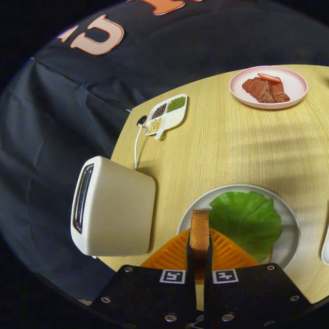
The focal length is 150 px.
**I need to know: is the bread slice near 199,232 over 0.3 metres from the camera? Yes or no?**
no

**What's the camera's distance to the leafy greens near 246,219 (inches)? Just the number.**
7.5

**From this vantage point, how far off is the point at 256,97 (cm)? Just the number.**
27.5

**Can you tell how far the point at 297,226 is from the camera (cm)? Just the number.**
12.8

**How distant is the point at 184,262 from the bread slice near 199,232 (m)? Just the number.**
0.035

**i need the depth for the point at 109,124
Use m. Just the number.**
0.927

